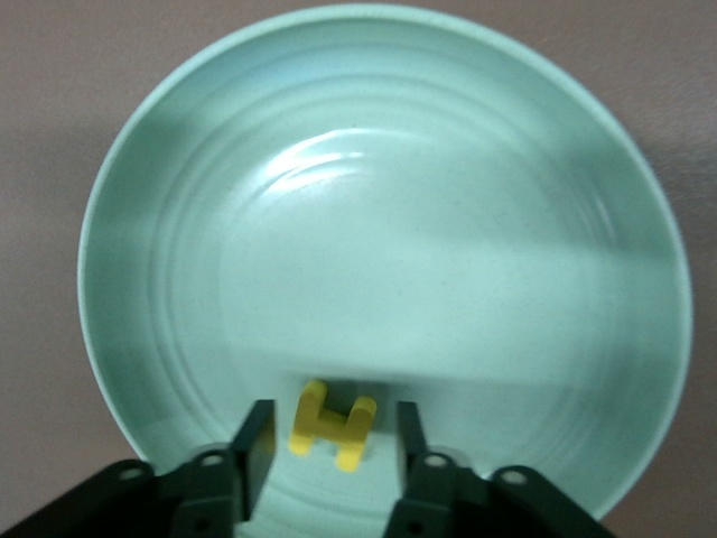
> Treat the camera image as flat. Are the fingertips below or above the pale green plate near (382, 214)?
In the camera image, the fingertips are below the pale green plate near (382, 214).
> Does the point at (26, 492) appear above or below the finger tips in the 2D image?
The point at (26, 492) appears below the finger tips in the 2D image.
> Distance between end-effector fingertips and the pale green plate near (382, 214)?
I'd put it at 8.6 cm.
